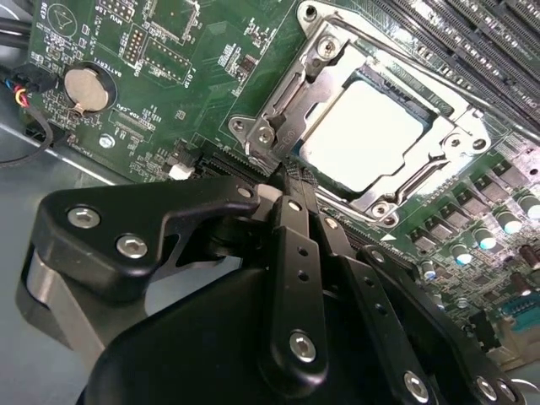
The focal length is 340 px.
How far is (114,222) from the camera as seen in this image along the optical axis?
73 millimetres

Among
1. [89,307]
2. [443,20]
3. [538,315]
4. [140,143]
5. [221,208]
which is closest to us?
[89,307]

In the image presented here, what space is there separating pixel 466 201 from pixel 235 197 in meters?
0.119

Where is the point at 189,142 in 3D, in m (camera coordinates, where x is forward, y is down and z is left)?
(0.165, -0.029, 0.039)

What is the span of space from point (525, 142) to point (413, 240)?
2.66 inches

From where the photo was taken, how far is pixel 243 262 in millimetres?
110

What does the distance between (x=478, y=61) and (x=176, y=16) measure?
0.393ft

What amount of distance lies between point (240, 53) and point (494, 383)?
138mm

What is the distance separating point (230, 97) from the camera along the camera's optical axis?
0.491 feet

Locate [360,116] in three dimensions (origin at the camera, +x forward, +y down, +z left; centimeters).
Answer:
(14.0, -3.5, -3.9)

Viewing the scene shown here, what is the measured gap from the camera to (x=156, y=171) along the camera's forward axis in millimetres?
178

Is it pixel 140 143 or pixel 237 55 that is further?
pixel 140 143

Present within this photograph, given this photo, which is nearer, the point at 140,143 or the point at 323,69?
the point at 323,69

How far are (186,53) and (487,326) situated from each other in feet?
0.757

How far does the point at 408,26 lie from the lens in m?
0.124

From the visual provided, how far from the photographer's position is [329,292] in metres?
0.095

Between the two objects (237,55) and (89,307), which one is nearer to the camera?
(89,307)

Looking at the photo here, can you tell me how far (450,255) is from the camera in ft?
0.621

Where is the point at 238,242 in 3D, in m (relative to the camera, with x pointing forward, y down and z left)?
(0.110, 0.014, 0.010)

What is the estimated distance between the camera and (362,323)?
78mm

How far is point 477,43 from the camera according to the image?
0.408ft

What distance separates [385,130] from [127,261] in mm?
117

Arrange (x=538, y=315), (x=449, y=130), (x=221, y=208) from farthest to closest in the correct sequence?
(x=538, y=315) > (x=449, y=130) > (x=221, y=208)
